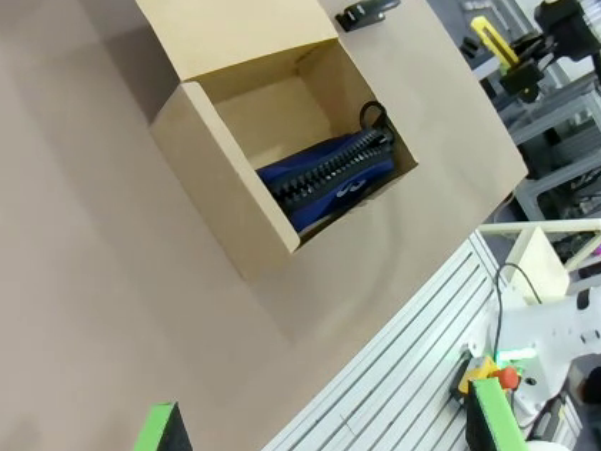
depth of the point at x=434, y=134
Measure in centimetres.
80.0
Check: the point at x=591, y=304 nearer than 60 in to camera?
Yes
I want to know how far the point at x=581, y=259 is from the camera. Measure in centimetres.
135.2
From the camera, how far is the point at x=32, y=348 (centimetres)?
36.9
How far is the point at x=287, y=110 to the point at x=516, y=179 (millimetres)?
520
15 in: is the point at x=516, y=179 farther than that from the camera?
Yes
